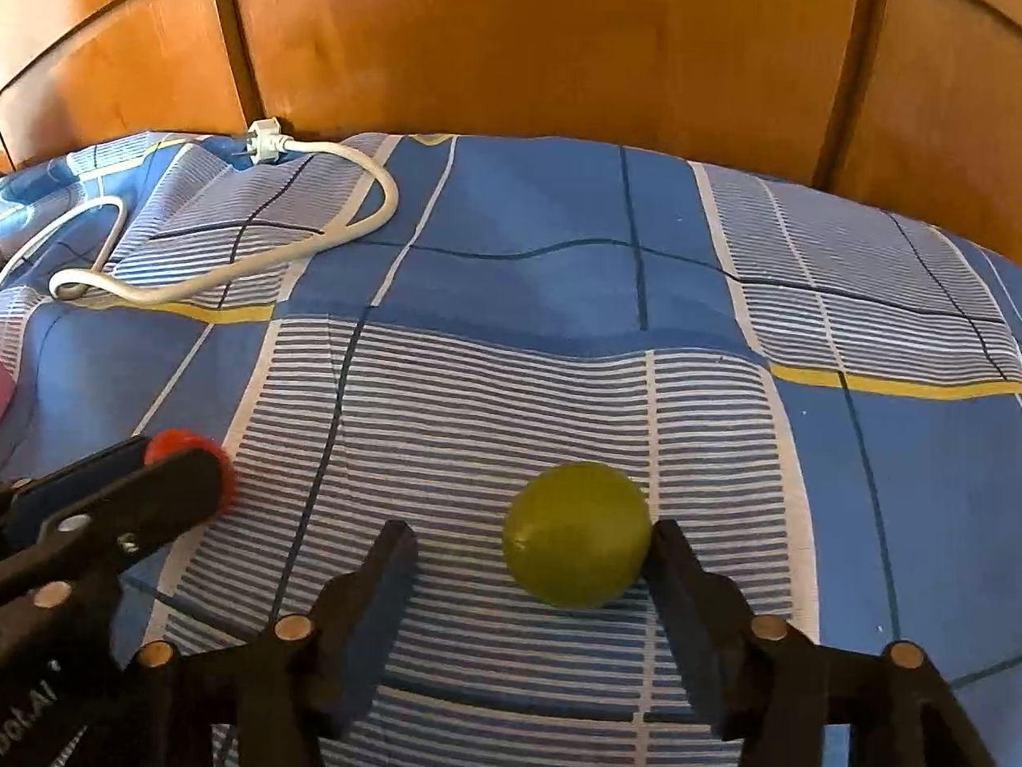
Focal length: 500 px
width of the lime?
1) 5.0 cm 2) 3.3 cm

2

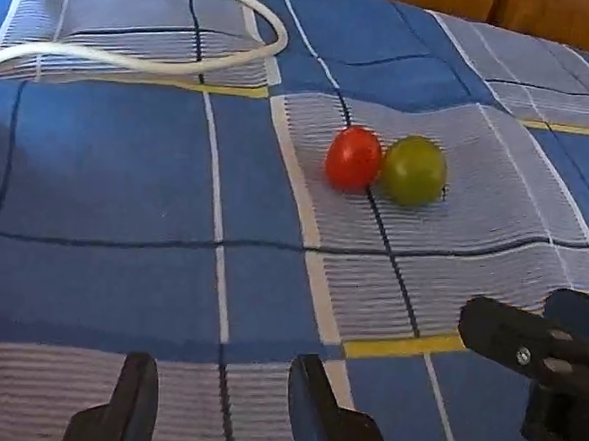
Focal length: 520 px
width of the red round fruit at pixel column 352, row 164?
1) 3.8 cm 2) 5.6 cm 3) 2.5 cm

3

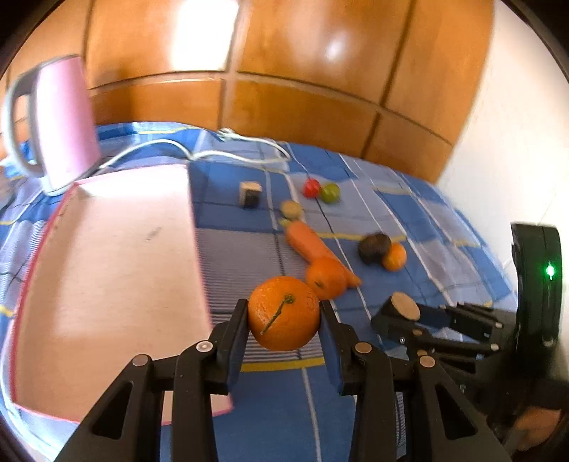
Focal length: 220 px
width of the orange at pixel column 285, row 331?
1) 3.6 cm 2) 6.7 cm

1

